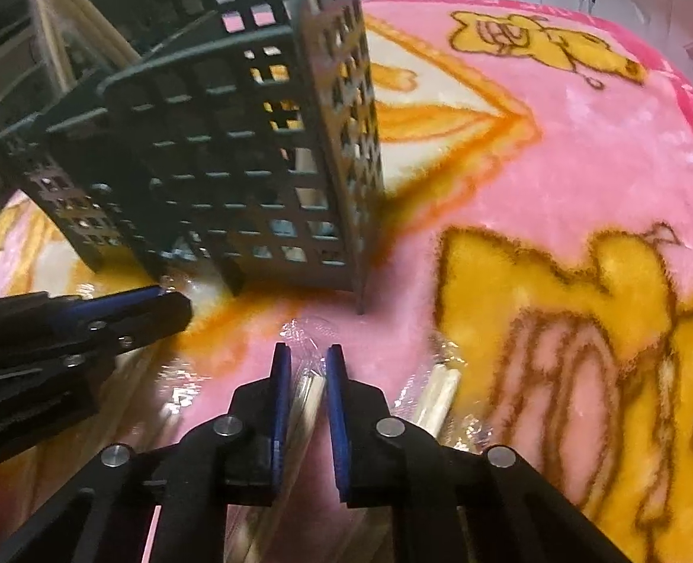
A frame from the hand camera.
d_depth(the blanket at 578,162, the dark green lattice utensil caddy at 252,144): 3.2 inches.
d_depth(pixel 511,170, pixel 70,140): 3.1 inches.
d_depth(pixel 71,261, pixel 128,40): 2.9 inches.
lens-to-pixel 339,173 distance: 3.8 inches.
pixel 178,120 camera depth: 3.4 inches.
line length the dark green lattice utensil caddy at 252,144 to the blanket at 578,162: 7.2 inches.
Euclidean pixel 128,40–pixel 70,140: 2.8 inches.
